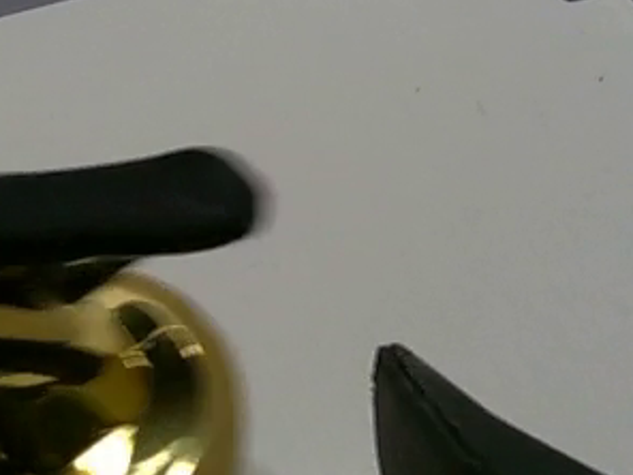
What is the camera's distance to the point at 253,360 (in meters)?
0.37

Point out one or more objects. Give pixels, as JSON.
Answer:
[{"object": "gold pourer", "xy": [58, 437]}]

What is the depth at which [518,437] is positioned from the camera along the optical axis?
10.2cm

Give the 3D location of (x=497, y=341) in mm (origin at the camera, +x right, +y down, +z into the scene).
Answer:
(81, 47, 385)

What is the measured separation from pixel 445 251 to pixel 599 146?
111mm

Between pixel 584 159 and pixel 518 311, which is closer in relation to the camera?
pixel 518 311

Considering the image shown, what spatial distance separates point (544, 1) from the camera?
0.52 metres

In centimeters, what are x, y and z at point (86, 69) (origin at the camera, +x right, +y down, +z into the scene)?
(-13.0, -9.4, 46.6)

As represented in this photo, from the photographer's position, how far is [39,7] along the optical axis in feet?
1.74

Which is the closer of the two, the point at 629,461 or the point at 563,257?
the point at 629,461

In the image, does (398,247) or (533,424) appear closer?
(533,424)

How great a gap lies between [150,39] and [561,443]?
309mm

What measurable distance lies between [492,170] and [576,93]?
7.7cm

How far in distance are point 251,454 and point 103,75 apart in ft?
0.77

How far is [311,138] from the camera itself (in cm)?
44.8

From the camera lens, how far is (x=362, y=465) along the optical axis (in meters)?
0.35

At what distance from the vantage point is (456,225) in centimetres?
42.0

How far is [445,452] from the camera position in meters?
0.10
